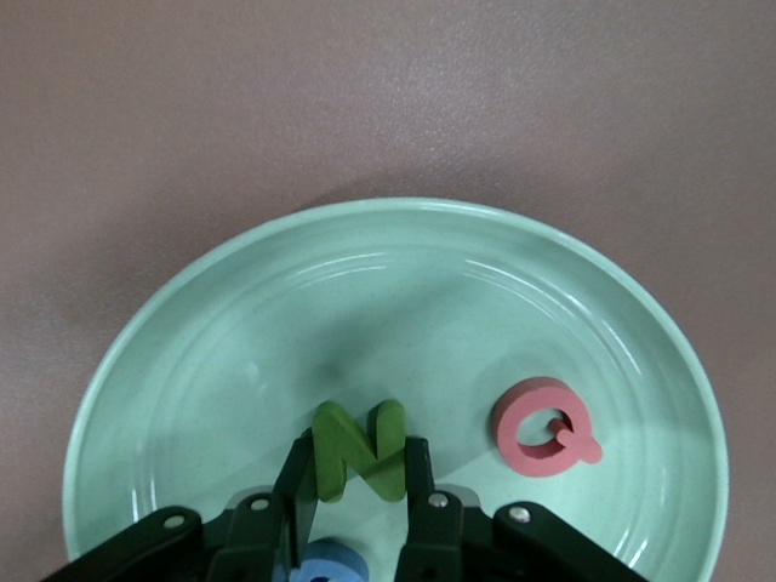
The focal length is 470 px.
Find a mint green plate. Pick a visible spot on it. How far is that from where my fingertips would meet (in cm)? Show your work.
Where the fingertips would meet: at (359, 463), depth: about 16.4 cm
Mint green plate: at (429, 303), depth: about 14.7 cm
Ahead = object depth - fingertip depth = 14.7 - 16.4 = -1.7 cm
Right of the fingertips: about 2.3 cm
Down from the fingertips: about -5.6 cm
Total distance = sqrt(ahead^2 + right^2 + down^2) = sqrt((-1.7)^2 + 2.3^2 + (-5.6)^2) = 6.3 cm
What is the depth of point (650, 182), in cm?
14.5
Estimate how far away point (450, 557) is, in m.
0.089
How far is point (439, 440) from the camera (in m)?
0.159
